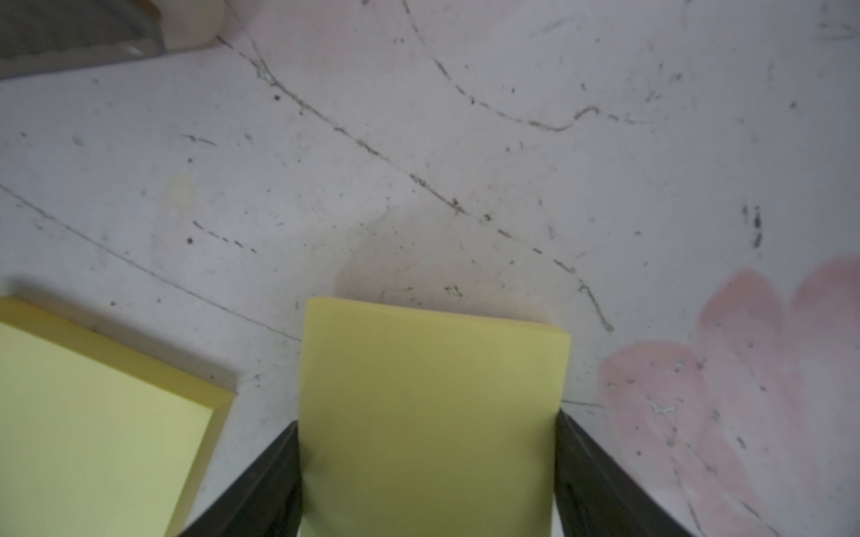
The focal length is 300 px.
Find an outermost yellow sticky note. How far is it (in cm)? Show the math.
Location: (431, 392)
Endpoints: (299, 415), (553, 442)
Size in pixels = √((553 - 299)² + (442 - 415)²) = 255 px
Real size ≈ 7.1 cm
Distance = focal length × real size / size in pixels = 300 × 7.1 / 255 = 8.4 cm
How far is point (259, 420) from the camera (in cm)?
9.8
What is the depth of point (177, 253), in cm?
9.6
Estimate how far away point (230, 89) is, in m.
0.094
